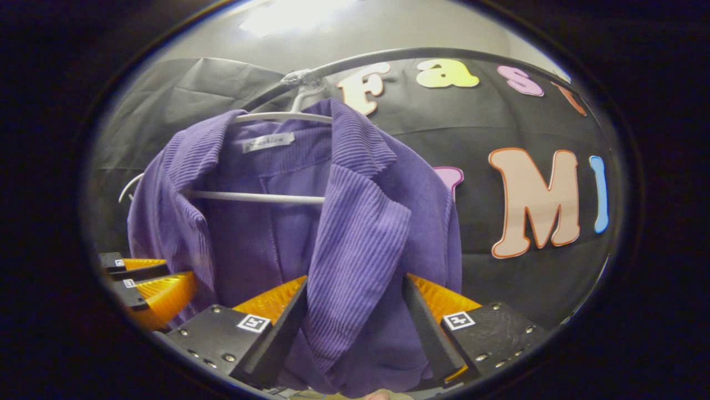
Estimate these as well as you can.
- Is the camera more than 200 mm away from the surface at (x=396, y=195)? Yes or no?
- No.
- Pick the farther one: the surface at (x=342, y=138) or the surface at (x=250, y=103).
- The surface at (x=250, y=103) is more distant.
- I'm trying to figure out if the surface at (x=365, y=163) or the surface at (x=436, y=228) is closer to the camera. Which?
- the surface at (x=365, y=163)
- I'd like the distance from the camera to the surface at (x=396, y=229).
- It's about 105 mm away.
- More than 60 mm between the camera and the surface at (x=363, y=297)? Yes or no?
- Yes.
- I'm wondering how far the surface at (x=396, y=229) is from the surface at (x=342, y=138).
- ~85 mm
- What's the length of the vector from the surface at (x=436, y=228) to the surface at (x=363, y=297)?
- 103 mm
